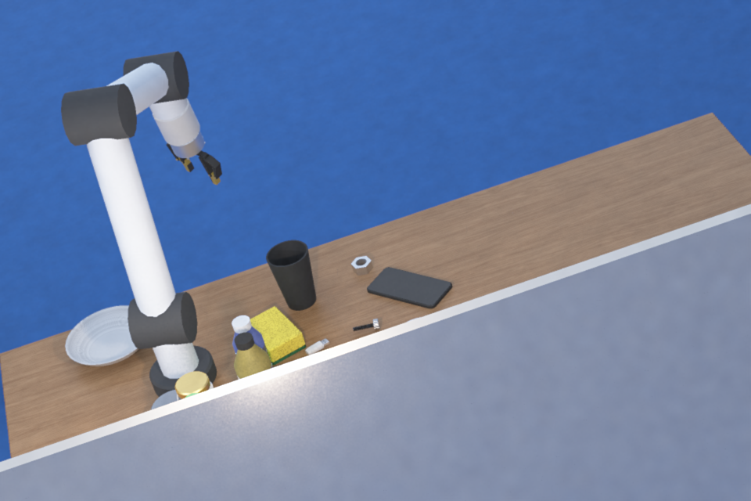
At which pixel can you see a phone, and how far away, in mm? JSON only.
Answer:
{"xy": [409, 287], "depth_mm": 2913}

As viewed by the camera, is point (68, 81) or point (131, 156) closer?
point (131, 156)

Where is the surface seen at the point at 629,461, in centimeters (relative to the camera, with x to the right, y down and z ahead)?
(38.1, 31.7, 250.5)

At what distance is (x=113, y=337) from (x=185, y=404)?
780mm

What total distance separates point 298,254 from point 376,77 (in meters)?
2.12

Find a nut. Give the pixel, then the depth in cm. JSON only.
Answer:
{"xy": [361, 265], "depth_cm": 297.9}

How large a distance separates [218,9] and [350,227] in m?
1.46

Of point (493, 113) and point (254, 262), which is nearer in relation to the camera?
point (254, 262)

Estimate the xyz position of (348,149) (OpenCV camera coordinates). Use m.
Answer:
(-0.076, -0.286, 4.711)

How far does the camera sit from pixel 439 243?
3011 mm

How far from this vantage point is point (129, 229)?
2.66m

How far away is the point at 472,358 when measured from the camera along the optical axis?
2.32 metres

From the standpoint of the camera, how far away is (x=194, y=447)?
2280 millimetres

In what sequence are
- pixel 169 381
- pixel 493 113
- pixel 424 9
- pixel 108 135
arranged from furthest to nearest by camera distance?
pixel 424 9, pixel 493 113, pixel 169 381, pixel 108 135

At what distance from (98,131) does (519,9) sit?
9.047ft

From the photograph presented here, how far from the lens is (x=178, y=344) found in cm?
276.9

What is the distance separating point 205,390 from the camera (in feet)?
8.67

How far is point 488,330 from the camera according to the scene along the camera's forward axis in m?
2.30

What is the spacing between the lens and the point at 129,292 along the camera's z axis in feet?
14.41
